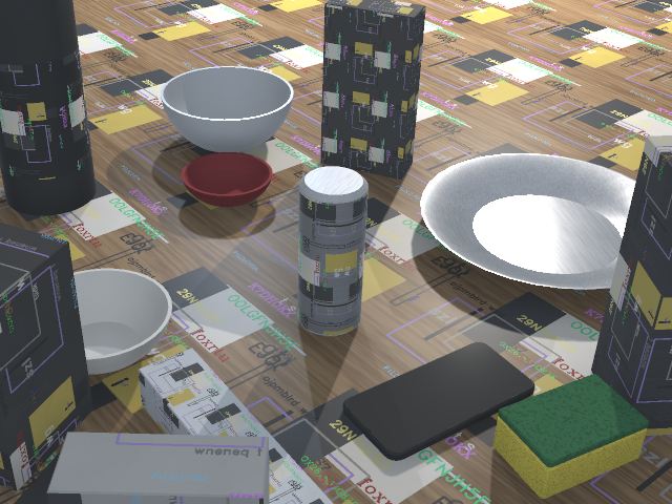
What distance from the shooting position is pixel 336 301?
0.748m

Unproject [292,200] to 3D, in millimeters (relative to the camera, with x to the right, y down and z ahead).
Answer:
(-44, -53, 955)

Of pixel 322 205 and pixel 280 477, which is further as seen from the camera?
pixel 322 205

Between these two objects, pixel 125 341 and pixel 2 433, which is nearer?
pixel 2 433

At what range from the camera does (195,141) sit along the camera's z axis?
1005 millimetres

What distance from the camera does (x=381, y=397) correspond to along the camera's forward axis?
701 mm

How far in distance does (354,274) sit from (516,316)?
0.157 meters

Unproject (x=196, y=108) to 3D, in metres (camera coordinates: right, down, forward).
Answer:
(-0.160, -0.164, 1.080)

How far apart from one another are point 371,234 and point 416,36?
0.657 ft

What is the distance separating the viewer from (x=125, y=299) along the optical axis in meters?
0.776

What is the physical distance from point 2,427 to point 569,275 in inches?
19.69

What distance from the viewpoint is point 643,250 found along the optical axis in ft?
2.113

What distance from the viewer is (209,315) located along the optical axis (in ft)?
2.594

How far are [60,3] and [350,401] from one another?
17.03 inches

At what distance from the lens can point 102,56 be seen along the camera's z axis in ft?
4.116

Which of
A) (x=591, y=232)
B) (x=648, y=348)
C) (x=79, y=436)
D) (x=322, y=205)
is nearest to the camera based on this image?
(x=79, y=436)

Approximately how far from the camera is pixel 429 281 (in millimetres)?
842

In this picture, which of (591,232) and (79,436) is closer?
(79,436)

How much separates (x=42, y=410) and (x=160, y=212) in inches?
13.07

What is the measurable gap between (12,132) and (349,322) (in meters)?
0.366

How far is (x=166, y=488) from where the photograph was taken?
1.367 ft

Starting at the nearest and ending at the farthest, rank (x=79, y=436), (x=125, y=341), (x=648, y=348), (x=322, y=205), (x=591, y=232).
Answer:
(x=79, y=436)
(x=648, y=348)
(x=322, y=205)
(x=125, y=341)
(x=591, y=232)

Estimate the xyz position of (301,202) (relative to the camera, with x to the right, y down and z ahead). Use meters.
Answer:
(-0.026, -0.038, 0.715)
